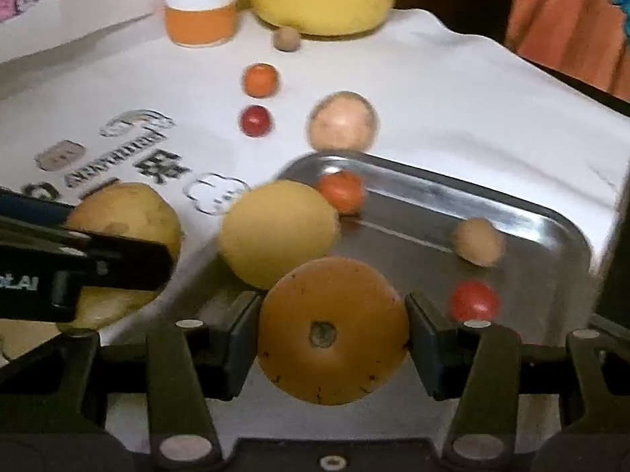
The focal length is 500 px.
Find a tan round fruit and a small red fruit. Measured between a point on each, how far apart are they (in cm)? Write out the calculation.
Tan round fruit: at (333, 327), depth ≈ 13.1 cm
Small red fruit: at (474, 300), depth ≈ 23.9 cm
Gap in the image plane ≈ 7.3 cm
Depth gap = 23.9 - 13.1 = 10.8 cm
Straight-line distance = √(gap in the image plane² + depth gap²) = √(7.3² + 10.8²) = 13.0 cm
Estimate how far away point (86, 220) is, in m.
0.177
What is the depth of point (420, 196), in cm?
32.8
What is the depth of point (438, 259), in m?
0.288
